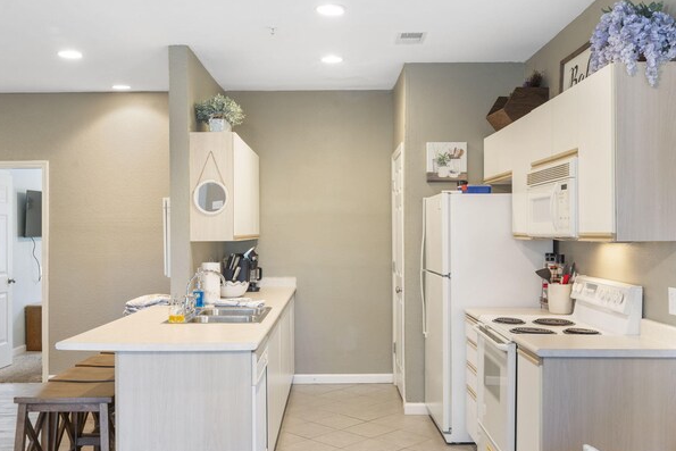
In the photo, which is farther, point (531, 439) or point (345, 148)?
point (345, 148)

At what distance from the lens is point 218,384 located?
2.63m

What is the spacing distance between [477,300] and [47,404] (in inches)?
99.7

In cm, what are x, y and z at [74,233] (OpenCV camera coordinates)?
(-241, 7, 514)

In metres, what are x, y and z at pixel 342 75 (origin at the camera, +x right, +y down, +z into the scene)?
(0.04, -1.25, 4.70)

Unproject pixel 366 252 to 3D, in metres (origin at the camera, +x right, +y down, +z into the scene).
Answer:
(0.26, 0.25, 5.25)

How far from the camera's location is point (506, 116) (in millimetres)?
3763

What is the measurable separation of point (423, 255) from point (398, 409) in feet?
4.20

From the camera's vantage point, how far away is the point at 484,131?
172 inches

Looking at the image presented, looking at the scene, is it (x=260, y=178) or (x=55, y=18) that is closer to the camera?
(x=55, y=18)

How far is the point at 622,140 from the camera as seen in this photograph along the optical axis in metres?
2.37

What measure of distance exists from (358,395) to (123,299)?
7.54 ft

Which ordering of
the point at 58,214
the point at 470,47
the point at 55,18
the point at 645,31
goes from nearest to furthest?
the point at 645,31 < the point at 55,18 < the point at 470,47 < the point at 58,214

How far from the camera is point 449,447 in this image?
3726 mm

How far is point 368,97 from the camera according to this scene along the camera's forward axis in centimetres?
523

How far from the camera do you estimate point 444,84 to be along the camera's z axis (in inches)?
172

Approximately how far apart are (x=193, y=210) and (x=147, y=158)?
165 cm

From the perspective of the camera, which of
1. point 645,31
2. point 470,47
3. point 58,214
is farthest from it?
point 58,214

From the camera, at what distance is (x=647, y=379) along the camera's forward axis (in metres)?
2.36

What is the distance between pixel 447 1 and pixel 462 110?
4.28 feet

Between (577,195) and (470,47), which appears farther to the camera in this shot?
(470,47)

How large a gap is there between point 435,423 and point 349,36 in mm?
2766

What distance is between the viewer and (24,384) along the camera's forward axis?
5131mm
